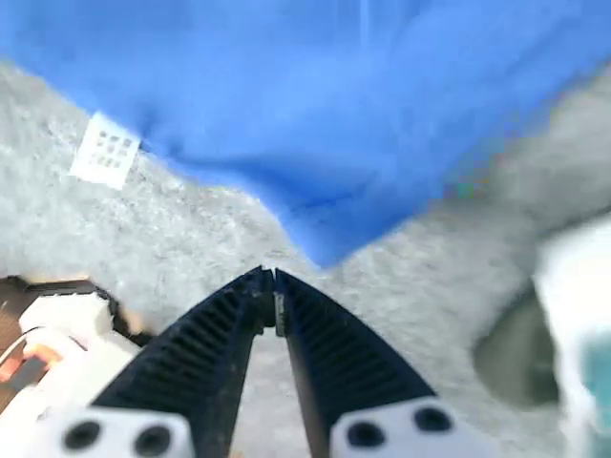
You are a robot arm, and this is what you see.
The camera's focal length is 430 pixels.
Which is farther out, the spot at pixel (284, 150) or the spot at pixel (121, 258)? spot at pixel (121, 258)
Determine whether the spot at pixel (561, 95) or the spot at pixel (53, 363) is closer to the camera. spot at pixel (561, 95)
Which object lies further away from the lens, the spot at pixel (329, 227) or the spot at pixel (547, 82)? spot at pixel (329, 227)
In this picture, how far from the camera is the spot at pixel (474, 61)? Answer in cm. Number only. 11.7
